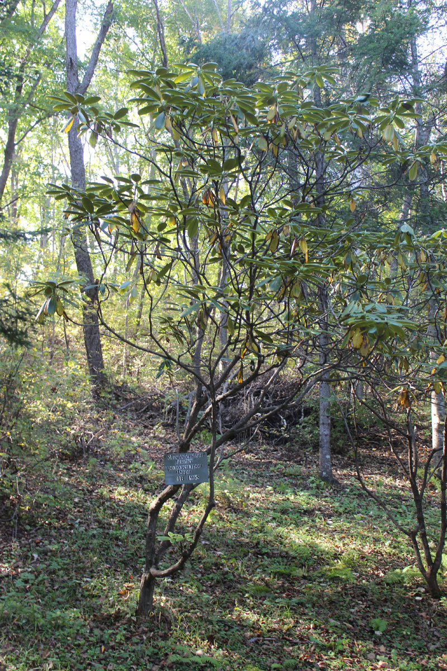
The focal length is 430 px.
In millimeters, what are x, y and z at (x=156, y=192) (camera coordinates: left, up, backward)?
(452, 962, -2900)

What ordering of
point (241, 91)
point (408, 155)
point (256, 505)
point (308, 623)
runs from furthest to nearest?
point (256, 505), point (308, 623), point (408, 155), point (241, 91)

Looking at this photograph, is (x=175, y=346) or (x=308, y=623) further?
(x=175, y=346)

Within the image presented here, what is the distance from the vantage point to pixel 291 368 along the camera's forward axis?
392 inches

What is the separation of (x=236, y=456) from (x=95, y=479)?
3.27m

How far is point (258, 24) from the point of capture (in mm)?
8352

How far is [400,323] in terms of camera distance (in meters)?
1.79

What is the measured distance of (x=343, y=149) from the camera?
3.09 m

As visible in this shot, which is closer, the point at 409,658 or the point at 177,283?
the point at 177,283

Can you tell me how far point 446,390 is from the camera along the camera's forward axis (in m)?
3.21

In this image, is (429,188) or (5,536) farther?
(429,188)

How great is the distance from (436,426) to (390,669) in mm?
5078

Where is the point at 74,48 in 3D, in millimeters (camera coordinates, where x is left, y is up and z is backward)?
(3407, 6539, -9844)

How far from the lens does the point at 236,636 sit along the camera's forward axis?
321cm

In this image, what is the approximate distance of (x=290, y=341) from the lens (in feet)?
9.49

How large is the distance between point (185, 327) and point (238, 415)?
5.65m

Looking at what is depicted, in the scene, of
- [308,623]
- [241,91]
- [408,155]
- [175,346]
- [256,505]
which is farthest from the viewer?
[175,346]

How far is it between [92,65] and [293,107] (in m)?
9.89

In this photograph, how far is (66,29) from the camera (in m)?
9.89

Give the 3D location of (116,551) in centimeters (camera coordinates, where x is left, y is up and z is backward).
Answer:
(105, -211, -423)

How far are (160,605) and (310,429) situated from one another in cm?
617

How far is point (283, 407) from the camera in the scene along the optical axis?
2844 mm

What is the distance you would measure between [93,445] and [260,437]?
403cm
